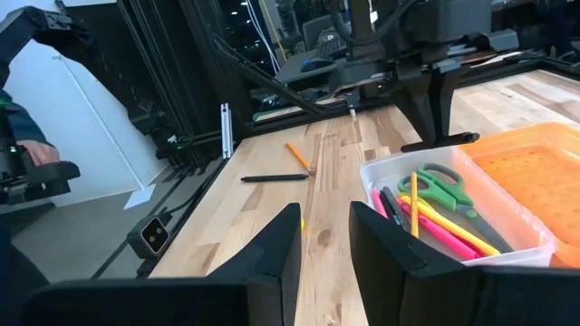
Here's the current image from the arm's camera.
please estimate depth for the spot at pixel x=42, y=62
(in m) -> 2.731 m
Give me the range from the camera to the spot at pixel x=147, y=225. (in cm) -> 42.7 cm
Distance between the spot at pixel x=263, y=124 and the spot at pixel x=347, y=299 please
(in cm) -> 62.0 cm
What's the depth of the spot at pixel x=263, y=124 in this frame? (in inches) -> 32.9 in
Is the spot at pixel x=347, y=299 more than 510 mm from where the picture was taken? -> no
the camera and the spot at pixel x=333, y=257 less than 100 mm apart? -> no
